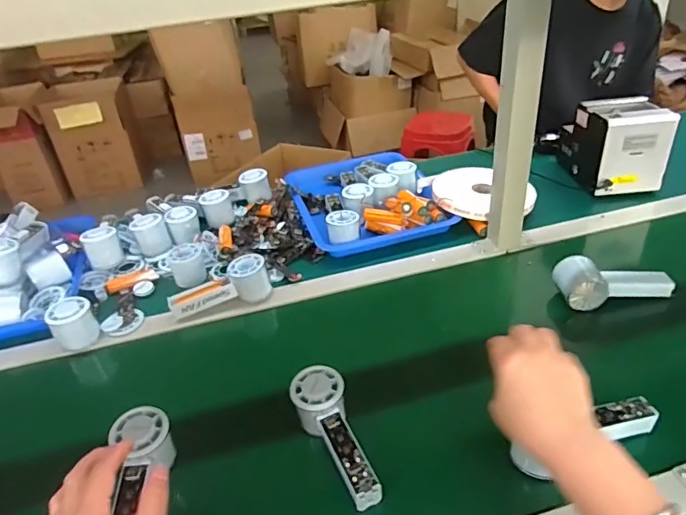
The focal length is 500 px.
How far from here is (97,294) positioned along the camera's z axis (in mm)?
790

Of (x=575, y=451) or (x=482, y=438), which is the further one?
(x=482, y=438)

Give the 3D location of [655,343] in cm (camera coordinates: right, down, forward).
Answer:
(41.4, 11.4, 66.2)

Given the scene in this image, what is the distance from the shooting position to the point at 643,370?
0.663 m

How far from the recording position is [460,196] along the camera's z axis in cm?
88.9

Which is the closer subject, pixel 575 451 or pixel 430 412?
pixel 575 451

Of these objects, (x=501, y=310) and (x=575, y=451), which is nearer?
(x=575, y=451)

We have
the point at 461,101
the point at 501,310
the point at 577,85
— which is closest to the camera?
the point at 501,310

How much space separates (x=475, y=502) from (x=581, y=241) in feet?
2.005

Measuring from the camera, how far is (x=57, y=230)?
0.940 metres

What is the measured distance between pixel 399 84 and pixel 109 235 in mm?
2071

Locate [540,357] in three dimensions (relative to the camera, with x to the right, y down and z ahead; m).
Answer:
(0.165, 0.084, 0.418)

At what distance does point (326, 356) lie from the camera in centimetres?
80.3

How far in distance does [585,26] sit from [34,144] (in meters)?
2.354

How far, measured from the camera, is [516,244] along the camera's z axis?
2.633 feet

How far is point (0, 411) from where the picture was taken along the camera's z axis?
73.4cm

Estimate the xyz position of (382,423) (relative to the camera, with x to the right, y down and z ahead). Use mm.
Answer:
(46, 191, 578)

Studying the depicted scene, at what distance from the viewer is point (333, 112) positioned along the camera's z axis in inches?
111.18

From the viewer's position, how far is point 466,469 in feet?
1.794

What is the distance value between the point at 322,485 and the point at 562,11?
1241 mm

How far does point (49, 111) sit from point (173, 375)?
2.117m

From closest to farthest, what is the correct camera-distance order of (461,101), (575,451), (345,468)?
(575,451) → (345,468) → (461,101)

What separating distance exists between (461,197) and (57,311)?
25.62 inches
